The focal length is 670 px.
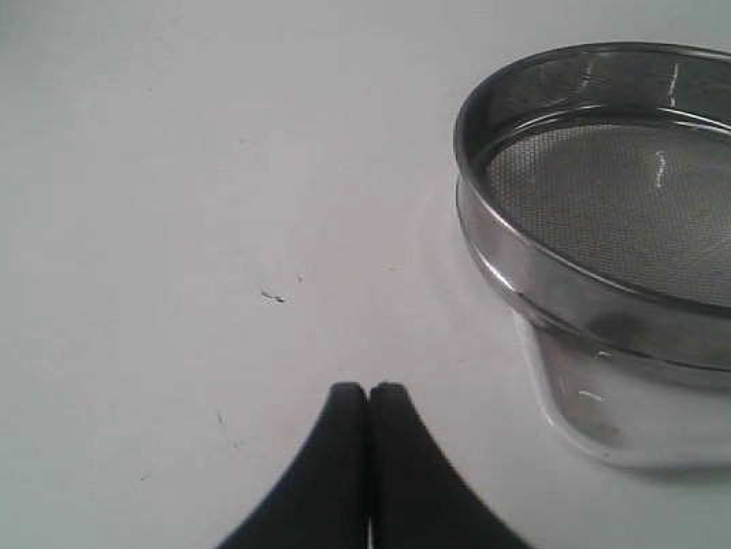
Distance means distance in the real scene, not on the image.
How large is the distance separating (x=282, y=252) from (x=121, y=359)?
94 mm

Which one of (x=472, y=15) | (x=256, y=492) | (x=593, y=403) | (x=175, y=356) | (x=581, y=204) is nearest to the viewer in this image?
(x=256, y=492)

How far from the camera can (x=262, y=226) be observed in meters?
0.364

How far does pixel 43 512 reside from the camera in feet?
0.821

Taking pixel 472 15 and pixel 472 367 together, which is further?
pixel 472 15

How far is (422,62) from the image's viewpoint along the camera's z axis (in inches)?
19.45

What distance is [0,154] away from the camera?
1.413 feet

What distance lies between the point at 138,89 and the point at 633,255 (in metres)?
0.358

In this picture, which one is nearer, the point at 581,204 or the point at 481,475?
the point at 481,475

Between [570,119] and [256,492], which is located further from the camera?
[570,119]

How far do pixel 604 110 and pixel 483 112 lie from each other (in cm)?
9.0

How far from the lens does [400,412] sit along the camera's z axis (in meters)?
0.105

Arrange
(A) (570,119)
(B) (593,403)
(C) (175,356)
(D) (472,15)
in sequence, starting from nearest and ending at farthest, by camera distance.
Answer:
(B) (593,403), (C) (175,356), (A) (570,119), (D) (472,15)

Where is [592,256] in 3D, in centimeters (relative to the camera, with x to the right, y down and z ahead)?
(10.4, -0.8, 31.1)

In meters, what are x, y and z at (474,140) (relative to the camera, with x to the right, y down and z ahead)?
(0.055, -0.068, 0.338)

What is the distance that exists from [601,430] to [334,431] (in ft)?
0.645

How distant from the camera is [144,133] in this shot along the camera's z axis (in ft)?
1.447

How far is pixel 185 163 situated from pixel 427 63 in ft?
0.641

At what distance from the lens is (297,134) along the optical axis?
43.0 centimetres

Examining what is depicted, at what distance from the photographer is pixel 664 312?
23.8cm

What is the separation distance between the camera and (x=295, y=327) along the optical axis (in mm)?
309

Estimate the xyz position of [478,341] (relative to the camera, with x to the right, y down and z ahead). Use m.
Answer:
(0.050, 0.029, 0.298)

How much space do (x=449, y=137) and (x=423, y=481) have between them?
35.6 cm
